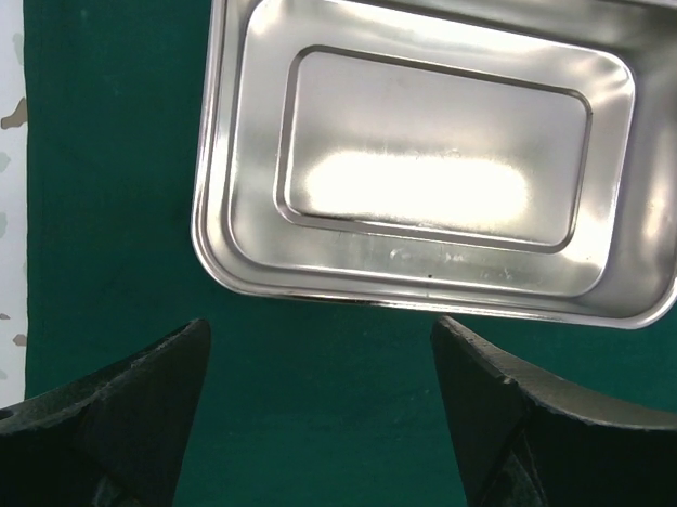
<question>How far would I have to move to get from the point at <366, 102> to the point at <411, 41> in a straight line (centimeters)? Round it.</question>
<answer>4 centimeters.</answer>
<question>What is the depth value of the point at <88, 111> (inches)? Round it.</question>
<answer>8 inches.</answer>
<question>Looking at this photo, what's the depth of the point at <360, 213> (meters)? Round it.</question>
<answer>0.23 meters.</answer>
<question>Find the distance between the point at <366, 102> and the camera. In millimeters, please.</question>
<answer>227 millimeters.</answer>
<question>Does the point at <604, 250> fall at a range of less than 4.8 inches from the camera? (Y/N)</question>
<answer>N.</answer>
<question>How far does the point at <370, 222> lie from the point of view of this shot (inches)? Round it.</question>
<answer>9 inches.</answer>
